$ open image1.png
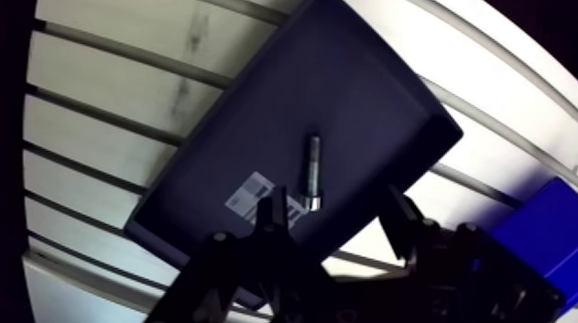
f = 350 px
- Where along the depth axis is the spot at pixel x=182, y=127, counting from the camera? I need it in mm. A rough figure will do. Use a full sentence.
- The range from the camera to the spot at pixel x=182, y=127 is 226 mm.
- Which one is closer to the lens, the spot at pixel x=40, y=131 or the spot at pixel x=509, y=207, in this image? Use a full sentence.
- Of the spot at pixel x=40, y=131 and the spot at pixel x=509, y=207, the shallower in depth is the spot at pixel x=40, y=131.
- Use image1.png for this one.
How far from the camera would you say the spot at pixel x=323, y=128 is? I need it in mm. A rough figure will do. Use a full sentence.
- Judging by eye, the spot at pixel x=323, y=128 is 225 mm from the camera.
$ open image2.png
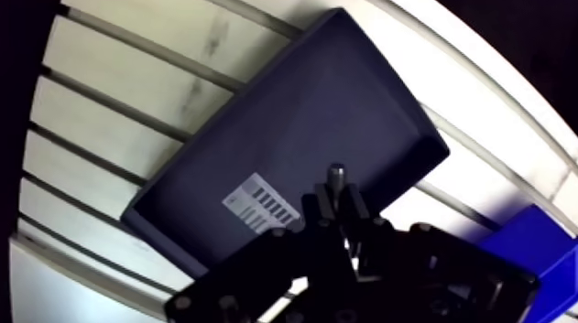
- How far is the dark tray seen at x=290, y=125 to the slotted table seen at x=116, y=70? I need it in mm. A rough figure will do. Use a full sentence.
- The actual distance between the dark tray seen at x=290, y=125 and the slotted table seen at x=116, y=70 is close to 129 mm.
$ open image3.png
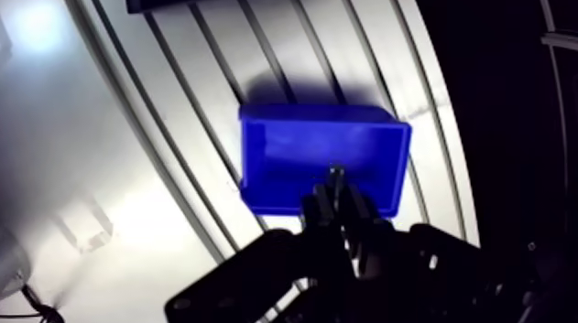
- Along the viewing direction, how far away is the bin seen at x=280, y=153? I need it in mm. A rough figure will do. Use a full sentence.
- The distance from the camera to the bin seen at x=280, y=153 is 406 mm.
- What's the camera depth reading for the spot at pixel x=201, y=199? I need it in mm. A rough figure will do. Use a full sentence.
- Seen from the camera, the spot at pixel x=201, y=199 lies at a depth of 432 mm.
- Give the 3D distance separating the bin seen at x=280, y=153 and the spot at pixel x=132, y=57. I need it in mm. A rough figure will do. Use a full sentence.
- The spot at pixel x=132, y=57 lies at a distance from the bin seen at x=280, y=153 of about 206 mm.
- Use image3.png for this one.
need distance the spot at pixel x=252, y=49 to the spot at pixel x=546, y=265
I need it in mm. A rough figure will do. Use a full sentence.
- A string stretched from the spot at pixel x=252, y=49 to the spot at pixel x=546, y=265 would measure 1178 mm.
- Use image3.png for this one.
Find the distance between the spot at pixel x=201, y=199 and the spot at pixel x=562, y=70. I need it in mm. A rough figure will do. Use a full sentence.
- Measured point to point, the spot at pixel x=201, y=199 and the spot at pixel x=562, y=70 are 1676 mm apart.
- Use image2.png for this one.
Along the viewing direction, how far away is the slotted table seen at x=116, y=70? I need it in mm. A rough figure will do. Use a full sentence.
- In camera coordinates, the slotted table seen at x=116, y=70 has a depth of 220 mm.
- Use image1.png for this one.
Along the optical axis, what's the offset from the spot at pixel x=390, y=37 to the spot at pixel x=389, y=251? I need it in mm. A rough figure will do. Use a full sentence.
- The depth offset of the spot at pixel x=389, y=251 relative to the spot at pixel x=390, y=37 is 79 mm.
